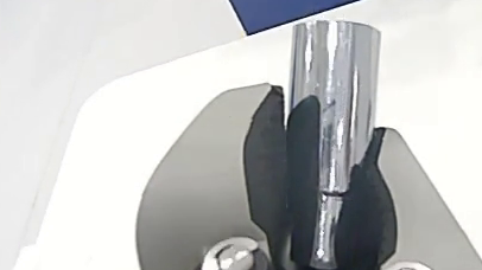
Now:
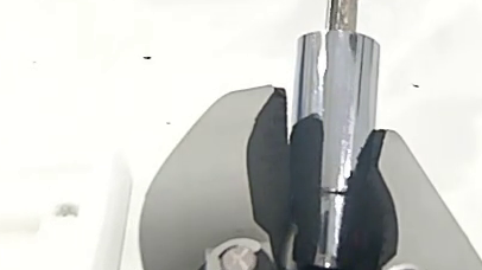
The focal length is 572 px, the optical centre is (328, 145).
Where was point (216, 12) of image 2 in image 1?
hidden
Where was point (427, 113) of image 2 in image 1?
out of view
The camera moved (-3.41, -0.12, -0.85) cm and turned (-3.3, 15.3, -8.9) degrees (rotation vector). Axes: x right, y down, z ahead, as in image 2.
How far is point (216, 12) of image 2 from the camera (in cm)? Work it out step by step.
Match in image 1: hidden, so can't triangulate
Depth by eye ~ 58.6 cm
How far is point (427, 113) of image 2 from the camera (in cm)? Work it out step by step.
Match in image 1: out of view, so can't triangulate
Depth by eye ~ 49.7 cm
